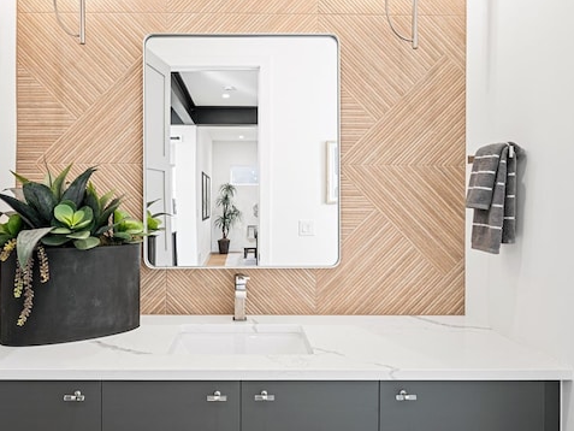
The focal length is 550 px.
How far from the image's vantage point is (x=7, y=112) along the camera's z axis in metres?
1.77

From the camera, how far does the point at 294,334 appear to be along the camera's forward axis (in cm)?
177

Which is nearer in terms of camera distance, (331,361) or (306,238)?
(331,361)

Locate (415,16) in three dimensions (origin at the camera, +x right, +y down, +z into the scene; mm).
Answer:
(404, -627, 1743)

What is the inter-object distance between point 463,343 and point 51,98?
1.54 metres

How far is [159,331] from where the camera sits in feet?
5.45

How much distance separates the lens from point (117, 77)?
186 cm

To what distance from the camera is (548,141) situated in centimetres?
144

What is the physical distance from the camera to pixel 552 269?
1.43 m

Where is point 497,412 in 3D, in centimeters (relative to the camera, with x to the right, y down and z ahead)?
(50, 47, 135)

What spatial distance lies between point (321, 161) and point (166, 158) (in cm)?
53

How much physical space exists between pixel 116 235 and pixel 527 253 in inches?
45.9

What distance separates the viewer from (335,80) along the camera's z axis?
1896mm

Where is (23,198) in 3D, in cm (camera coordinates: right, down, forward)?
(-76, -5, 152)

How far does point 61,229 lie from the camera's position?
4.73 feet

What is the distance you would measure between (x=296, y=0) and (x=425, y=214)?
0.87m

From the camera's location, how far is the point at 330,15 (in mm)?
1907

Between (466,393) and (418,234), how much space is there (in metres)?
0.70

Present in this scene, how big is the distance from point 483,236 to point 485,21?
0.71 meters

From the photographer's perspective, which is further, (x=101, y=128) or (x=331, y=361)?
(x=101, y=128)

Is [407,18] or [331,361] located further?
[407,18]
